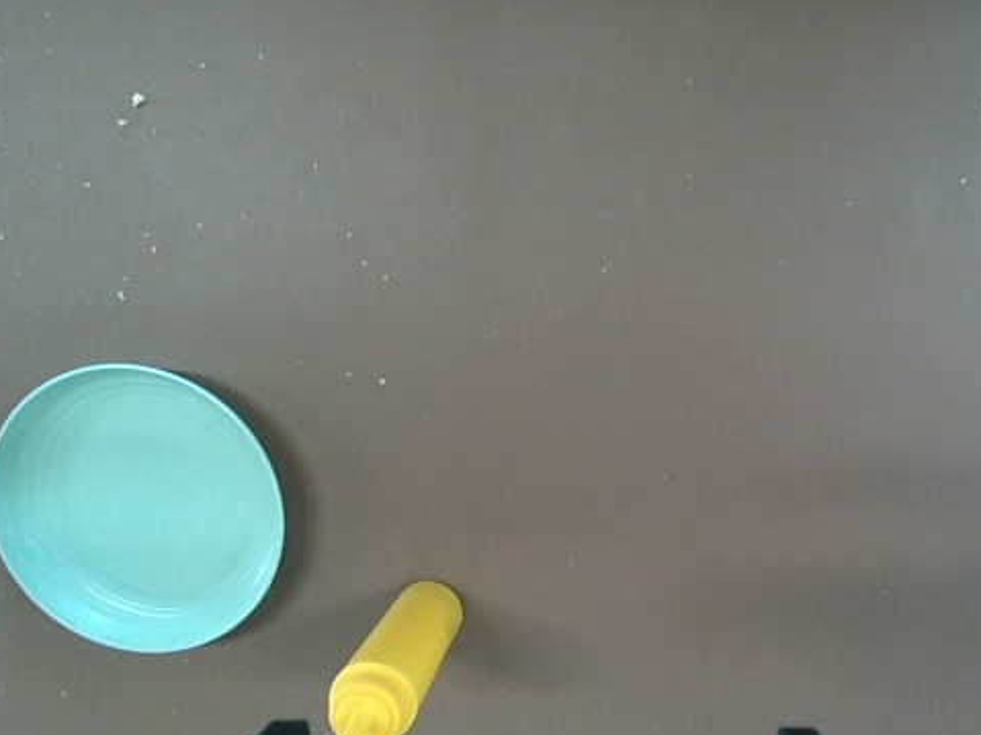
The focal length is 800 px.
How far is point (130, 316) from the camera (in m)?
0.52
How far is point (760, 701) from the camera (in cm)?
56.7
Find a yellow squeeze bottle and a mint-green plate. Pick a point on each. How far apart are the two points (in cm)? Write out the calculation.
Yellow squeeze bottle: at (377, 693), depth: about 40.8 cm
Mint-green plate: at (136, 504), depth: about 54.2 cm
Offset across the image: about 22.4 cm
Depth offset = 54.2 - 40.8 = 13.4 cm
Distance = sqrt(offset across the image^2 + depth offset^2) = sqrt(22.4^2 + 13.4^2) = 26.1 cm
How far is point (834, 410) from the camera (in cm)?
52.5
